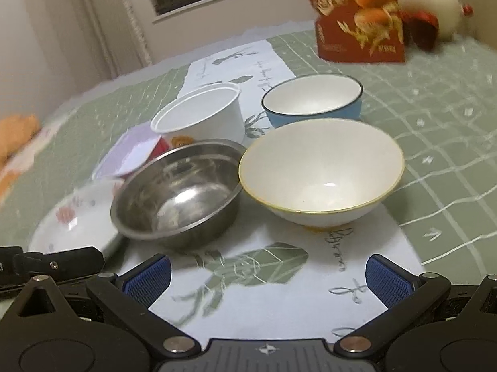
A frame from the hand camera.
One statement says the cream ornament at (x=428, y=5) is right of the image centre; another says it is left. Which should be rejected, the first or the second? The second.
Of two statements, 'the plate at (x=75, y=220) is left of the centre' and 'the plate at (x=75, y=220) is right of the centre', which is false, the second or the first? The second.
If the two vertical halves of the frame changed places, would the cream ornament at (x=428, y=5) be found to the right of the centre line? No.
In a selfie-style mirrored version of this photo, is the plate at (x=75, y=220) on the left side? No.
